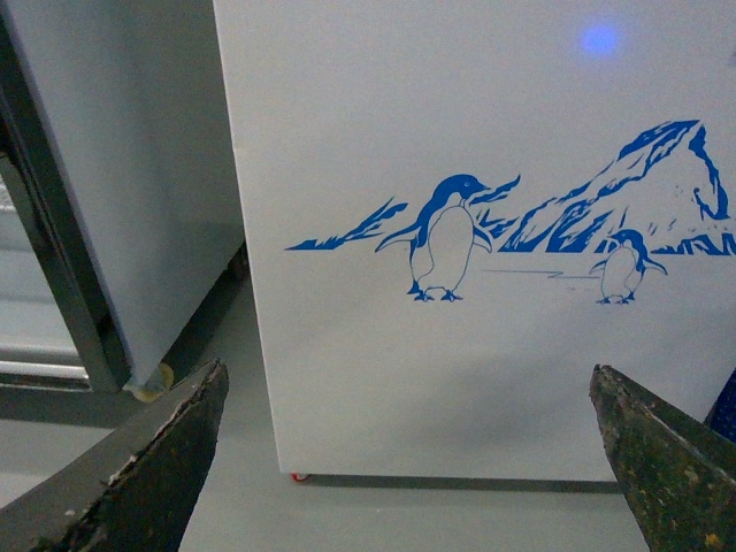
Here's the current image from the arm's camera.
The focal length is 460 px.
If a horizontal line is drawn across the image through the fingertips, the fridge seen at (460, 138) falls above it.
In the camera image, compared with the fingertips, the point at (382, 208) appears higher.
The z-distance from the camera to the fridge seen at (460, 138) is 33 cm.
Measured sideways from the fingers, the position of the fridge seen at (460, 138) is 6 cm to the right.
